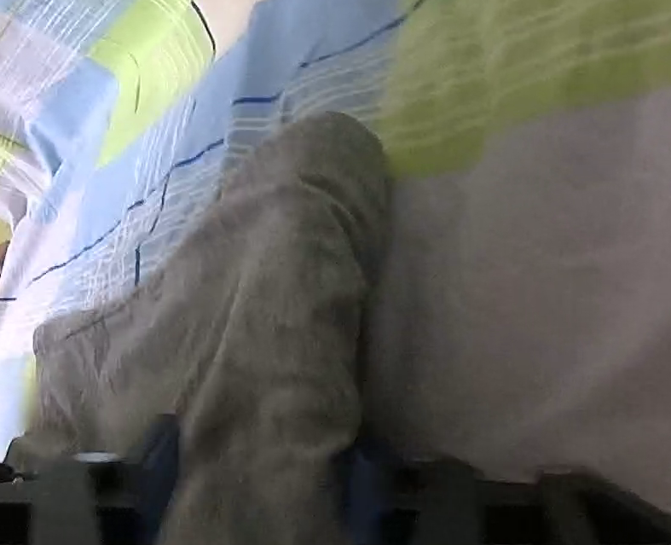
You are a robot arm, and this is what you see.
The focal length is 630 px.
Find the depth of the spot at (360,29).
Depth: 20.5 cm.
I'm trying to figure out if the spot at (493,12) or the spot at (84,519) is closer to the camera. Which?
The closer one is the spot at (84,519).
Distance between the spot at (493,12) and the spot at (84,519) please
Approximately 14.7 cm.
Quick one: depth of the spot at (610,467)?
It's about 9.0 cm away.
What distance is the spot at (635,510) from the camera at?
Around 8.0 cm.
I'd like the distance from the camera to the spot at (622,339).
Looks like 9.7 cm.
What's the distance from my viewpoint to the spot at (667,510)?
Maybe 8.0 cm.
